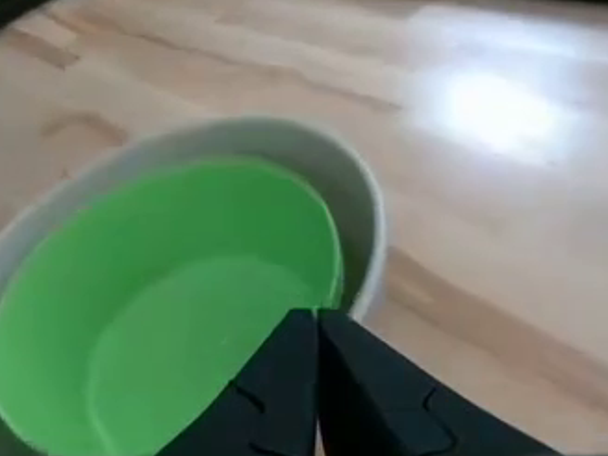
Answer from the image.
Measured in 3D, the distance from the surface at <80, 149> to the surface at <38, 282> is twenty-two centimetres.
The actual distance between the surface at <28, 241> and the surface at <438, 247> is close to sixteen centimetres.
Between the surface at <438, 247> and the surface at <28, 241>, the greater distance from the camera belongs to the surface at <438, 247>.
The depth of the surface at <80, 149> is forty centimetres.
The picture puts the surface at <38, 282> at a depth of twenty centimetres.
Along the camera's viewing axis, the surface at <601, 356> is twenty-one centimetres out.
